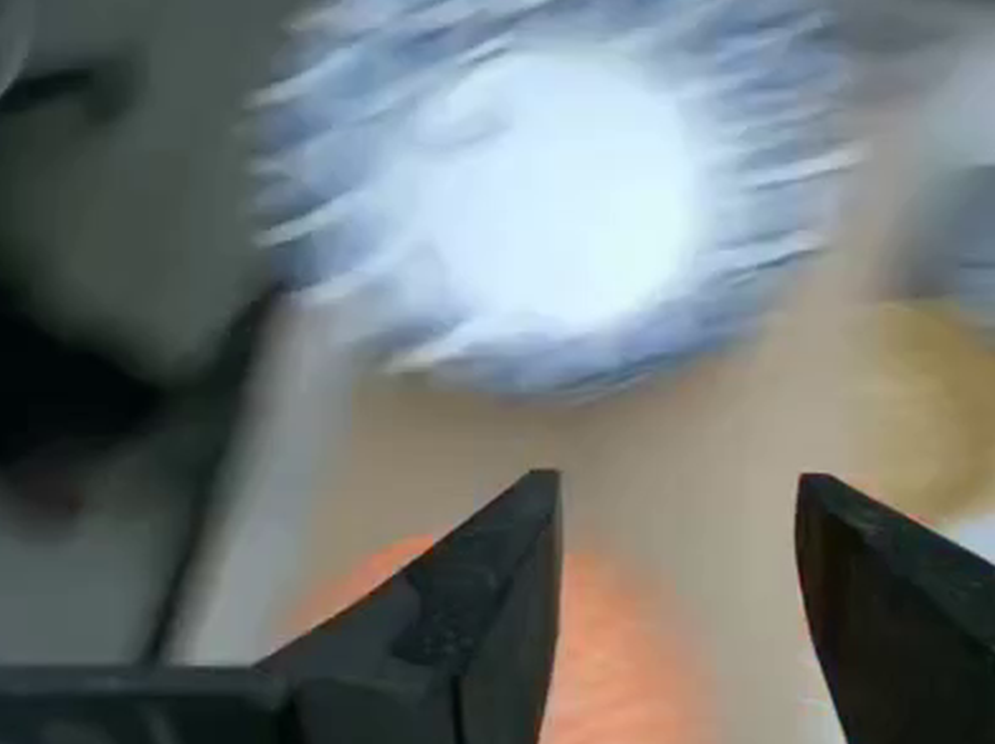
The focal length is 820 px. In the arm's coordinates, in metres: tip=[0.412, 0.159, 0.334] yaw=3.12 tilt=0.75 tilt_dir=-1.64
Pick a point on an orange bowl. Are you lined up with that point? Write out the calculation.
Orange bowl: at (634, 666)
Where the gripper would land if lowered vertically: (592, 646)
Gap right in the image ≈ 0.021 m
Gap up in the image ≈ -0.010 m
Image right, in the arm's axes = (cos(yaw), sin(yaw)) = (cos(3.12), sin(3.12)) = (-1.000, 0.022)
Image up, in the arm's axes = (-sin(yaw), cos(yaw)) = (-0.022, -1.000)
Move = gap right × image right + gap up × image up = 0.021 × (-1.000, 0.022) + (-0.010) × (-0.022, -1.000) = (-0.021, 0.010) m
Goal = tip + move = (0.412, 0.159) + (-0.021, 0.010) = (0.391, 0.169) m
Length of the move = √((-0.021)² + 0.010²) = 0.023 m
Lined up (within 0.02 m)? 0.023 ≥ 0.02, so no
